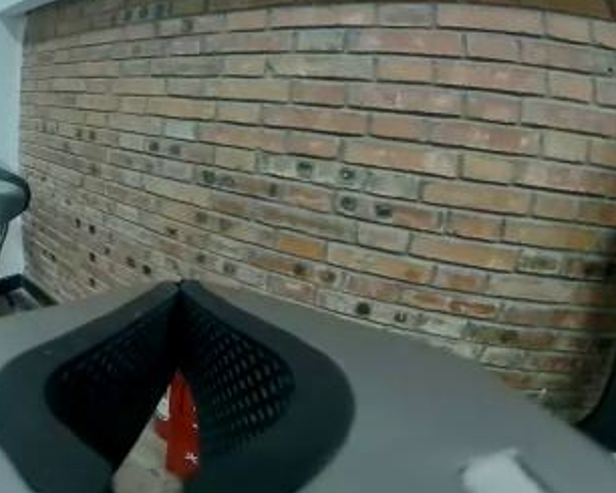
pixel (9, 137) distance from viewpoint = 86cm
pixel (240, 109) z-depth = 67cm
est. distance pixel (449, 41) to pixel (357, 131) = 27cm
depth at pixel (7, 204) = 11cm
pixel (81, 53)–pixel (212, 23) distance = 56cm
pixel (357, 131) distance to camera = 65cm
